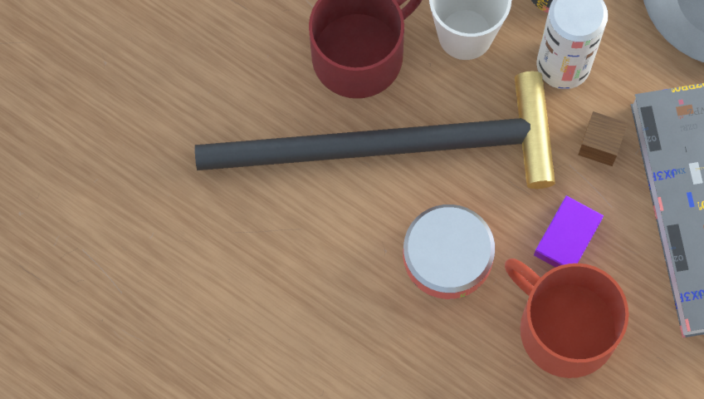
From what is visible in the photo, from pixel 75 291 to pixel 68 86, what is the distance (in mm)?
206

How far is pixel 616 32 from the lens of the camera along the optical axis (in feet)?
5.627

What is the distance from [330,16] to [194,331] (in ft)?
1.095

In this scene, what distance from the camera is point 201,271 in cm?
165.3

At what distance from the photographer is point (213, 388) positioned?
5.319 feet

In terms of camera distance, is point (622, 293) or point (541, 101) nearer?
point (622, 293)

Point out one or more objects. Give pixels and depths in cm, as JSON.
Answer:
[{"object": "mug", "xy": [570, 317], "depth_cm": 163.2}, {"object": "cube", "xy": [603, 139], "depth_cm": 164.8}]

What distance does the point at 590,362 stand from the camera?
61.25 inches

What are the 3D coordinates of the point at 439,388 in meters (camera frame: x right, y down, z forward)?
(0.081, 0.175, 1.619)

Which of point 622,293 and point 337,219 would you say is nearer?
point 622,293

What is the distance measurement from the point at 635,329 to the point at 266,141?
15.37 inches

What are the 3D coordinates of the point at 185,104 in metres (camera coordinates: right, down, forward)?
(-0.162, -0.093, 1.700)

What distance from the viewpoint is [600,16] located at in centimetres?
157.7

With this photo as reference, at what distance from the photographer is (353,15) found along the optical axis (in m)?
1.720

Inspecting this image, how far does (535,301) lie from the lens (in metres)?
1.636

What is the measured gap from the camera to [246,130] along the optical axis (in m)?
1.692

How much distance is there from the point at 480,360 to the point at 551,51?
29.5 cm
